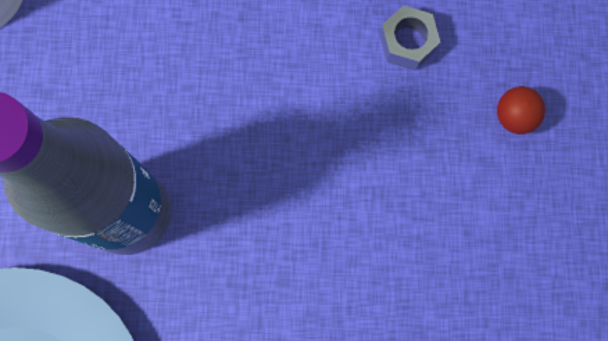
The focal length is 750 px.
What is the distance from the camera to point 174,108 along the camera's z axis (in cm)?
55.4

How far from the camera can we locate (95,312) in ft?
1.675

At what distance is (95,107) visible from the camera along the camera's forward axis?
1.819 ft

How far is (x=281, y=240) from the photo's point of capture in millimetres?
534

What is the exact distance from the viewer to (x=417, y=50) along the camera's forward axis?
540 millimetres

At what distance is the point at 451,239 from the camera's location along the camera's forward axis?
533mm

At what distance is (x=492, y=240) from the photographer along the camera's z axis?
53.2 cm

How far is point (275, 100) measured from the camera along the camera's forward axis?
55.4cm

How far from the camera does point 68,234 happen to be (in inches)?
16.31
